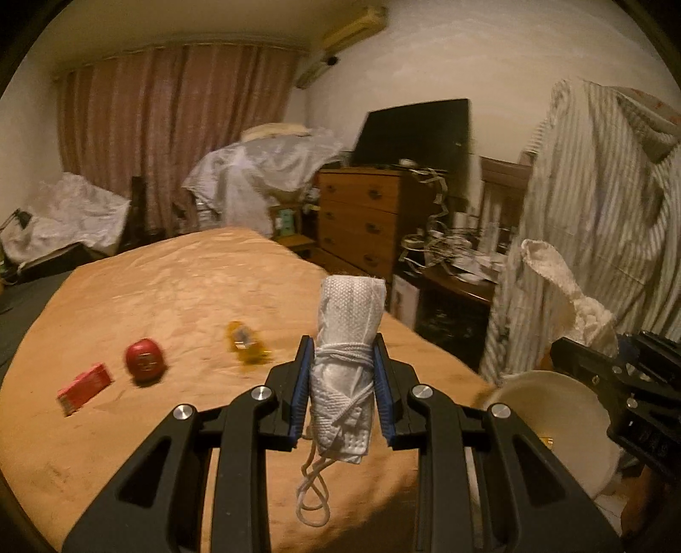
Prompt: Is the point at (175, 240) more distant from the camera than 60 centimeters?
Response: yes

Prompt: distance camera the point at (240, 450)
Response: 5.3 centimeters

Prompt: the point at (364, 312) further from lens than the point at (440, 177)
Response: no

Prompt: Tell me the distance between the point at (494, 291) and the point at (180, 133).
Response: 273.0 centimeters

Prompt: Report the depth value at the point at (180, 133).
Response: 182.1 centimeters

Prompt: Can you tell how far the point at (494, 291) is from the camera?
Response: 87.4 centimeters

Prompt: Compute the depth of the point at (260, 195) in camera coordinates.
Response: 186.7 centimeters

